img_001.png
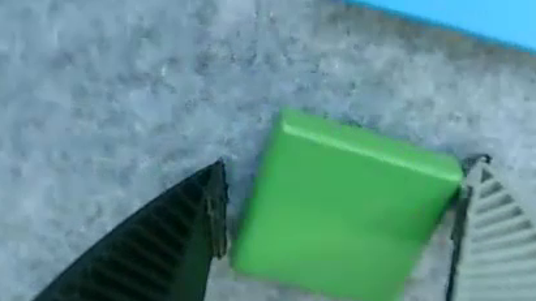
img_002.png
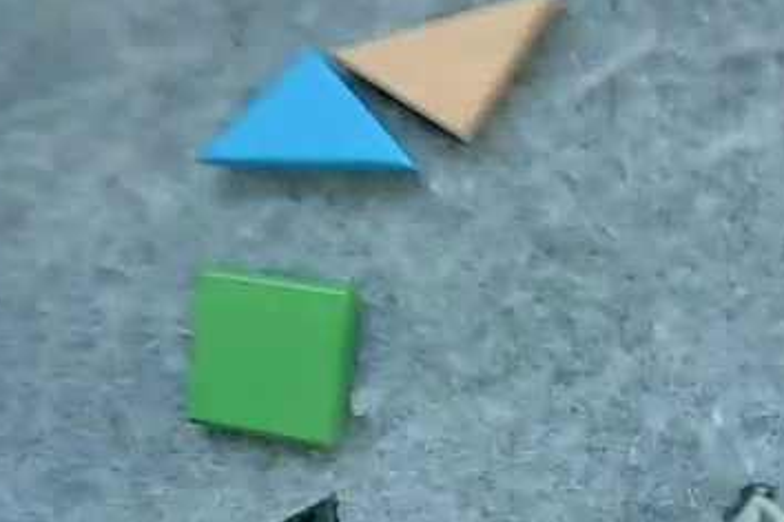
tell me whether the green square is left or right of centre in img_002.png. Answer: left
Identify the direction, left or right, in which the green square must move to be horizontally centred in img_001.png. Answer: left
